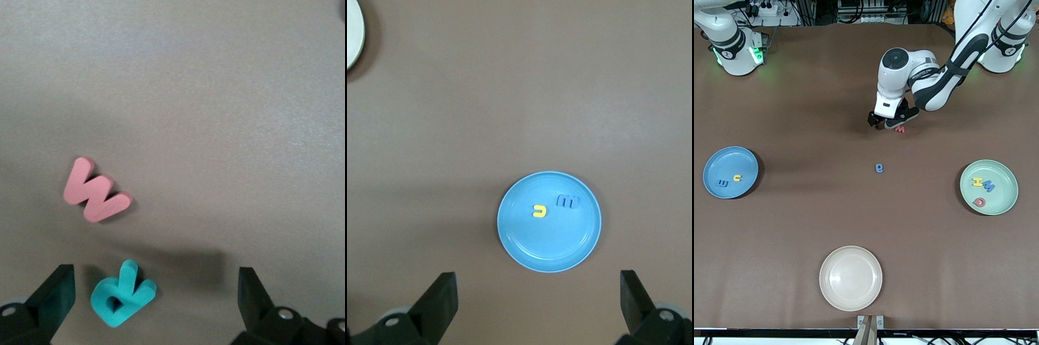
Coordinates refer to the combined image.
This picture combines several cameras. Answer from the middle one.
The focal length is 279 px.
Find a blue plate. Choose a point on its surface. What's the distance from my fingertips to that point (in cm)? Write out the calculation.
Where the fingertips would meet: at (539, 274), depth ≈ 16.4 cm
Blue plate: at (542, 252), depth ≈ 55.2 cm
Ahead = object depth - fingertip depth = 55.2 - 16.4 = 38.8 cm
Right of the fingertips ≈ -2.0 cm
Down from the fingertips ≈ 9.6 cm
Straight-line distance = √(ahead² + right² + down²) = √(38.8² + (-2.0)² + 9.6²) = 40.0 cm
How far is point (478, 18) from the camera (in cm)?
52.1
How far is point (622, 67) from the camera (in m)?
0.532
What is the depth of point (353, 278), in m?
0.559
